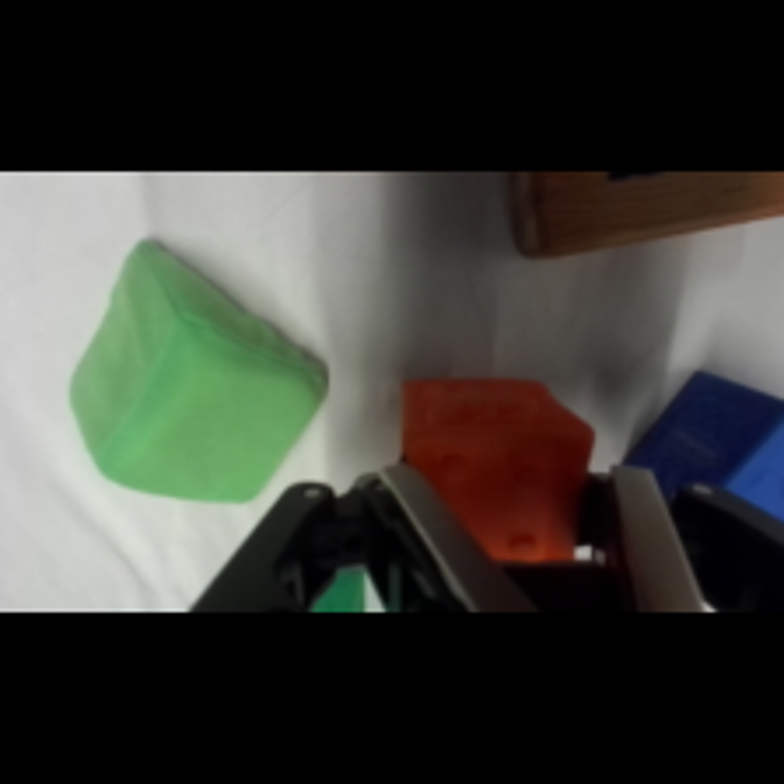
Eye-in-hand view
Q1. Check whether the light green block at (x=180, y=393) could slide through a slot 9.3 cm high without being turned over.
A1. yes

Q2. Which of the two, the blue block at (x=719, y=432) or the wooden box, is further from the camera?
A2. blue block

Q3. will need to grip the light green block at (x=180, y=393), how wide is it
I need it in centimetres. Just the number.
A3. 9.2

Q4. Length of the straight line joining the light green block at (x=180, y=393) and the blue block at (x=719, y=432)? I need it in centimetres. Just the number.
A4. 20.0

